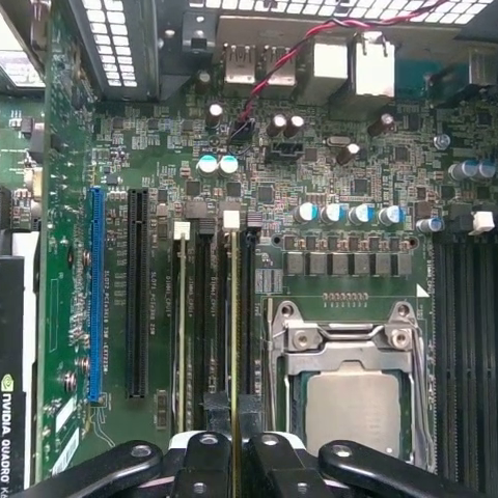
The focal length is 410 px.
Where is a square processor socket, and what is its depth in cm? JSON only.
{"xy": [347, 390], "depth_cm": 18.2}
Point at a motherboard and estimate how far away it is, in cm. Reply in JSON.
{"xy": [289, 166], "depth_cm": 19.3}
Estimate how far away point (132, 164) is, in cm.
18.7
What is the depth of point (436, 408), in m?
0.191
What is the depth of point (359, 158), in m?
0.195
